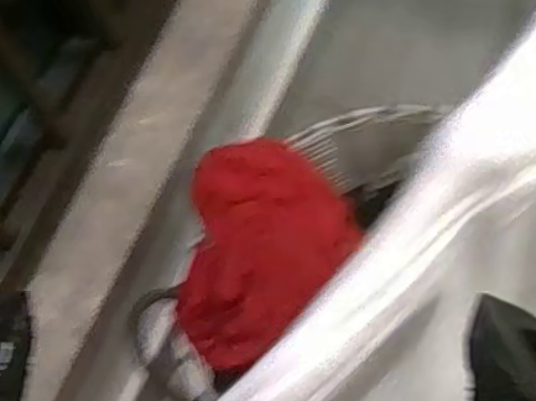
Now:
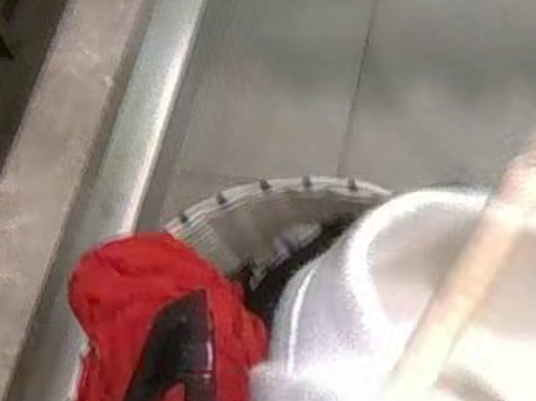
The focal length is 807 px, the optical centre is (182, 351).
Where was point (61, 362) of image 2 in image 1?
[173, 251]
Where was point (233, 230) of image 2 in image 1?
[355, 150]
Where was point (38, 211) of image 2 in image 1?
[170, 112]
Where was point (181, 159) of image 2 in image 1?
[312, 86]
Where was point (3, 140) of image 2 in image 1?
[146, 41]
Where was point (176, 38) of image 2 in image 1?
out of view
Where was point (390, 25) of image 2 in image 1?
out of view
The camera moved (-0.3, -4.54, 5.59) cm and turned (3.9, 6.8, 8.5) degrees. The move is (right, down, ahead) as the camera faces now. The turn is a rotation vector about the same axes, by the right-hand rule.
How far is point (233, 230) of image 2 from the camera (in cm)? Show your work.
In image 1: (355, 150)
Lens distortion: small
With the camera's turn undone = (355, 150) rotated by (-3.9, -6.8, -8.5) degrees = (229, 194)
Disparity in y = 194 − 230 = -36 px
Pixels from centre = 194 − 351 = -157 px
Depth = (focal length × move down − pixels from centre × move ahead) ÷ disparity = (807 × (-4.54) − (-157) × 5.59) ÷ (-36) = (-3663.78 − (-877.63)) ÷ (-36) = -2786.15 ÷ (-36) = 77.4 cm
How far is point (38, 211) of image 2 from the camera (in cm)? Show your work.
In image 1: (170, 112)
Lens distortion: small
With the camera's turn undone = (170, 112) rotated by (-3.9, -6.8, -8.5) degrees = (44, 180)
Disparity in y = 180 − 211 = -31 px
Pixels from centre = 180 − 351 = -171 px
Depth = (focal length × move down − pixels from centre × move ahead) ÷ disparity = (807 × (-4.54) − (-171) × 5.59) ÷ (-31) = (-3663.78 − (-955.89)) ÷ (-31) = -2707.89 ÷ (-31) = 87.4 cm
